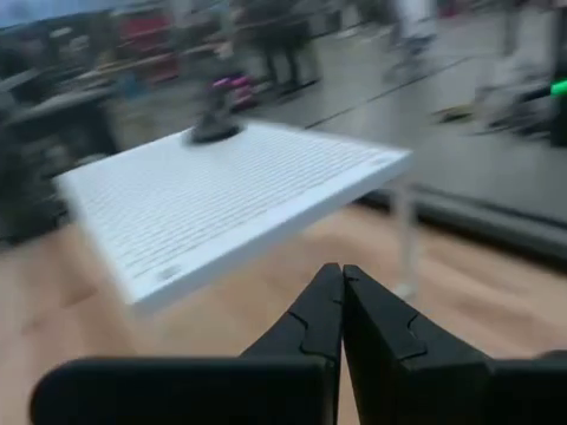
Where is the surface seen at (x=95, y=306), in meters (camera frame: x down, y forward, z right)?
(0.108, 0.452, -0.216)

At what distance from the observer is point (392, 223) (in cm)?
46.1

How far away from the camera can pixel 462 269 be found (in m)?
0.359

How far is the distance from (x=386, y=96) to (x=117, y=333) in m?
4.002

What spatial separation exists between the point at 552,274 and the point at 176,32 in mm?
4385

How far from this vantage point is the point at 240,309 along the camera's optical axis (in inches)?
15.21

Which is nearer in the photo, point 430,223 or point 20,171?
point 430,223

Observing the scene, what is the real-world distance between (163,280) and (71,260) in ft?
1.423

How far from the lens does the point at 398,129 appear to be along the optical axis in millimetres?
3075

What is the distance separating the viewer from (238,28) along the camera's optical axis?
3943 millimetres

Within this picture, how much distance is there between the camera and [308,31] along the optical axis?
4263mm

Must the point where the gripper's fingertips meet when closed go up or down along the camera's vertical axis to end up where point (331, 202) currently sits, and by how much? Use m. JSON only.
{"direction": "up", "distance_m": 0.026}

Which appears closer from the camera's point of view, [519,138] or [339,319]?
[339,319]

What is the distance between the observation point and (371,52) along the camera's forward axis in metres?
4.810

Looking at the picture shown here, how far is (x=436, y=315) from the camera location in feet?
1.043

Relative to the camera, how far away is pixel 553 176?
1.964 meters

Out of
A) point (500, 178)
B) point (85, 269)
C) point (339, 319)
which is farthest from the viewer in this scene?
point (500, 178)

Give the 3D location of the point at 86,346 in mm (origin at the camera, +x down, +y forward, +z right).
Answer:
(134, 391, -196)

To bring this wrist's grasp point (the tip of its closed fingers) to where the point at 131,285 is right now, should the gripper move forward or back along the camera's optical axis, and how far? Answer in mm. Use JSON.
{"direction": "forward", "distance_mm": 104}

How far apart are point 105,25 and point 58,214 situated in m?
3.694

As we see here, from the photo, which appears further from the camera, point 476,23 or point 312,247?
point 476,23

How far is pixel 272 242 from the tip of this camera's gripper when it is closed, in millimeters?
131

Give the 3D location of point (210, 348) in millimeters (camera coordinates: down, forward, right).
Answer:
(123, 348, -65)

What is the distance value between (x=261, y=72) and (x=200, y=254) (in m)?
4.225

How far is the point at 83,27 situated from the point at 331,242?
402.2 cm

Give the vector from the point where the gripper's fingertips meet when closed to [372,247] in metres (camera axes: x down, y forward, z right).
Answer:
(0.020, 0.321, 0.085)

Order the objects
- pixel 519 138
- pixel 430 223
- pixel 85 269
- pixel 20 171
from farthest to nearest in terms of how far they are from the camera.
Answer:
pixel 519 138, pixel 20 171, pixel 85 269, pixel 430 223
